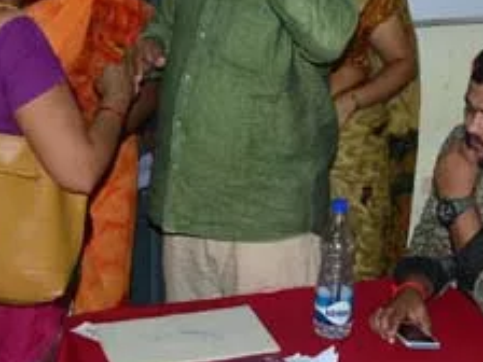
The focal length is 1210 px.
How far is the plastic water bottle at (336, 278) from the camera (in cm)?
239.5
